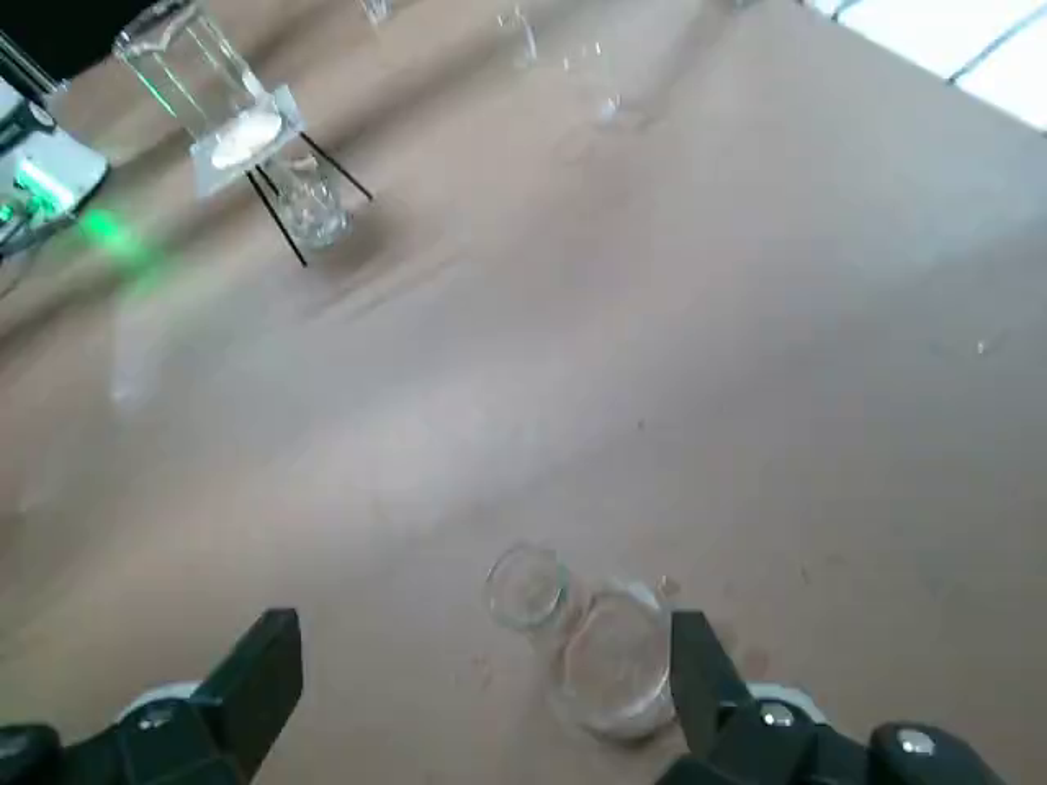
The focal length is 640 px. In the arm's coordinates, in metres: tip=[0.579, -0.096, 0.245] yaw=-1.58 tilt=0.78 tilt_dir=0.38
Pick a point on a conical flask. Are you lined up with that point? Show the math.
Conical flask: at (619, 663)
Where the gripper would land if it went straight down: (670, 728)
Gap right in the image: about -0.025 m
Gap up in the image: about 0.036 m
Image right, in the arm's axes = (cos(yaw), sin(yaw)) = (cos(-1.58), sin(-1.58)) = (-0.009, -1.000)
Image up, in the arm's axes = (-sin(yaw), cos(yaw)) = (1.000, -0.009)
Move = gap right * image right + gap up * image up = -0.025 * (-0.009, -1.000) + 0.036 * (1.000, -0.009) = (0.036, 0.025) m
Target = tip + move = (0.579, -0.096) + (0.036, 0.025) = (0.615, -0.071) m
Distance to move = sqrt(0.036^2 + 0.025^2) = 0.044 m
Lined up (within 0.02 m)? 0.044 >= 0.02, so no
